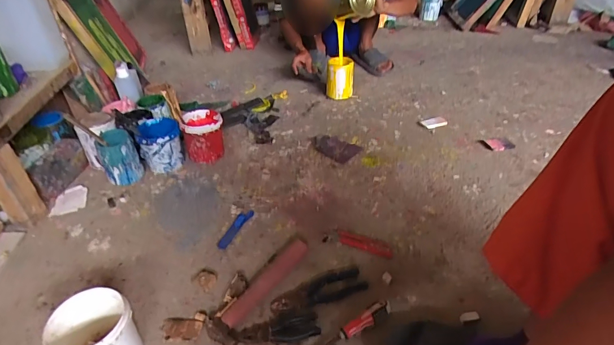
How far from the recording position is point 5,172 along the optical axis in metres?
0.854

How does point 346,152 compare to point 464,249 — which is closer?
point 464,249

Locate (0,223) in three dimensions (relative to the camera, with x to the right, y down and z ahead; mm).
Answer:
(-718, 120, 893)

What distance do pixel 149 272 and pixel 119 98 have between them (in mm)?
654

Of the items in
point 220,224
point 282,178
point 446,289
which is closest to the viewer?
point 446,289

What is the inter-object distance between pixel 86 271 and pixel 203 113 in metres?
0.515

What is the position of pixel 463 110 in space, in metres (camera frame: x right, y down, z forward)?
(0.500, -0.197, 1.212)

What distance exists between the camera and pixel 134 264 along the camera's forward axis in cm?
83.1

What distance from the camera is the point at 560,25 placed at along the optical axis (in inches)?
64.37

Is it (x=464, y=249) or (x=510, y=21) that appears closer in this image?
(x=464, y=249)

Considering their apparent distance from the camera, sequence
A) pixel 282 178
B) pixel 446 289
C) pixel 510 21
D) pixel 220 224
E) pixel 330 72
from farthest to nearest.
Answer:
1. pixel 510 21
2. pixel 330 72
3. pixel 282 178
4. pixel 220 224
5. pixel 446 289

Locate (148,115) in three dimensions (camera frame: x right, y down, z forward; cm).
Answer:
(-46.3, -16.7, 111.6)

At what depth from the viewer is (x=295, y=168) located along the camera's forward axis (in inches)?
42.39

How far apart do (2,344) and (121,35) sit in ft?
3.904

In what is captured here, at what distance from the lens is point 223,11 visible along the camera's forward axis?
1.706m

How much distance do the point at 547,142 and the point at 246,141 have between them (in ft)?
2.843

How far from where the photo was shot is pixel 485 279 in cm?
74.2

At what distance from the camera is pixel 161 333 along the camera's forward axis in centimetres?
69.6

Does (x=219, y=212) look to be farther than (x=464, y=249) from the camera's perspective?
Yes

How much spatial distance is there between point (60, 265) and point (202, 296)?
0.354 meters

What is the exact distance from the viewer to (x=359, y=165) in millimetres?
1068

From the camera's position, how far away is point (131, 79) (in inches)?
47.57

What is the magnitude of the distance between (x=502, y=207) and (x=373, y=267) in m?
0.359
